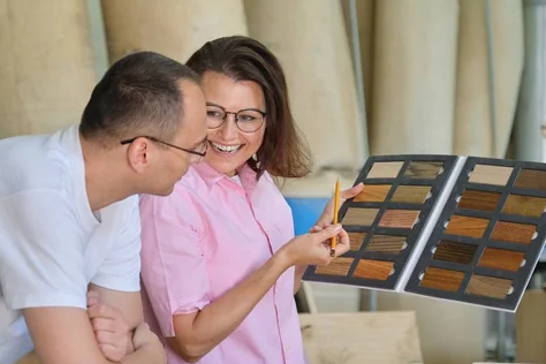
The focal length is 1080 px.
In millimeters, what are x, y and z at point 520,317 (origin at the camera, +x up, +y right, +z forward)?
(-535, 976, 4292)

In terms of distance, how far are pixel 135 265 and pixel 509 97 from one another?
3346 millimetres

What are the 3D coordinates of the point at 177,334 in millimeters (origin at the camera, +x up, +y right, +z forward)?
(-326, -203, 2309)

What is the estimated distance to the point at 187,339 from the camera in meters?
2.30

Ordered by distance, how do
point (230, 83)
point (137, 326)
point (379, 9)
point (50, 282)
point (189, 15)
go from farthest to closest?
1. point (379, 9)
2. point (189, 15)
3. point (230, 83)
4. point (137, 326)
5. point (50, 282)

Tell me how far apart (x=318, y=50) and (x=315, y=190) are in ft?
1.89

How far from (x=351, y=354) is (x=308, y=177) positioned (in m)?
0.73

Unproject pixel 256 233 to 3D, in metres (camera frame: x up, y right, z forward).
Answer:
(-0.12, -0.04, 2.50)

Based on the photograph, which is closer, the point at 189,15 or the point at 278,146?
the point at 278,146

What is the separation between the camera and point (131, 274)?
6.80ft

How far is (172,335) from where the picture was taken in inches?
91.1

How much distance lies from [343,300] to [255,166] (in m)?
2.08

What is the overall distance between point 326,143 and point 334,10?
568 mm

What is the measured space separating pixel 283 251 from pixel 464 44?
2966mm

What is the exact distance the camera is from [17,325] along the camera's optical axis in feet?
5.94

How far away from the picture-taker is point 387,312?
4.33 metres

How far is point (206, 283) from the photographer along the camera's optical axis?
7.71 feet

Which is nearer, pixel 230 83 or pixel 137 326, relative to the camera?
pixel 137 326

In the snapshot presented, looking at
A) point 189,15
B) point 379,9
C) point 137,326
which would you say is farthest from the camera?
point 379,9

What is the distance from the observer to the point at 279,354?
248cm

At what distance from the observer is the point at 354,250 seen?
2.53m

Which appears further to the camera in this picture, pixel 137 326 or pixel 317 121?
pixel 317 121

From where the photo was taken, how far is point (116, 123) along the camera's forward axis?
1851mm
